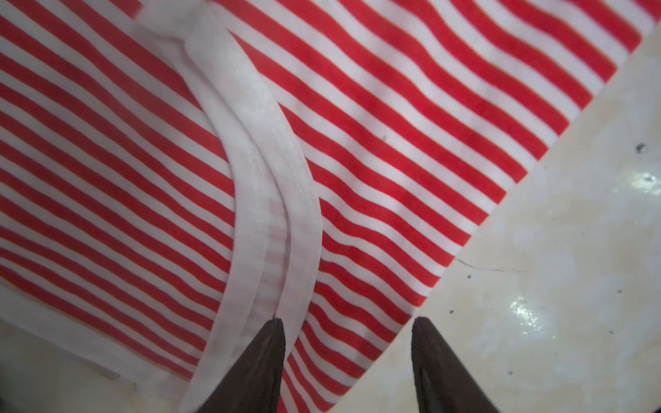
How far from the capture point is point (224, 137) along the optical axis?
94 millimetres

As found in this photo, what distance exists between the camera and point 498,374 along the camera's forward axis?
132mm

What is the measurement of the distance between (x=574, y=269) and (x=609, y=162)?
0.142 ft

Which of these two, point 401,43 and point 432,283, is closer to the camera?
point 401,43

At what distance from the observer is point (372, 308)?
115 millimetres

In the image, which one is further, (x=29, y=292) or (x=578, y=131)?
(x=29, y=292)

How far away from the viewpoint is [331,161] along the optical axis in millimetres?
97

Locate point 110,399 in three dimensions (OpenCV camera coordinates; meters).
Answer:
(-0.103, 0.084, 0.139)

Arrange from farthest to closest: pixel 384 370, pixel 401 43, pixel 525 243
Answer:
pixel 384 370 > pixel 525 243 > pixel 401 43

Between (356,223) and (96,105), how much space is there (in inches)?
3.80

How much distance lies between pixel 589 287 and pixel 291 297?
129mm

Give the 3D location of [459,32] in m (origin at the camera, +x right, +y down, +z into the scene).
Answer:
(0.041, -0.051, 0.080)

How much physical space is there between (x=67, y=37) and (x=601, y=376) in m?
0.254

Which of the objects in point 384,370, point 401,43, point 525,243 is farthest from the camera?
point 384,370

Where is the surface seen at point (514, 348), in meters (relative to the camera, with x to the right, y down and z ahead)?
(0.086, 0.061, 0.126)

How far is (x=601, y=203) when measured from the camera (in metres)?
0.101

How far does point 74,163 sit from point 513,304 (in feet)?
0.591

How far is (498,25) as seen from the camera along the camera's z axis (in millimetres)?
79

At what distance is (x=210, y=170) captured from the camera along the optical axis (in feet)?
0.324

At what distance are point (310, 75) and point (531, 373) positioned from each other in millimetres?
162

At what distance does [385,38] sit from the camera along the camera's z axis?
0.267 ft

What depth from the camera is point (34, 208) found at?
0.105 m

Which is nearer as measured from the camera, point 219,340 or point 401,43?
point 401,43
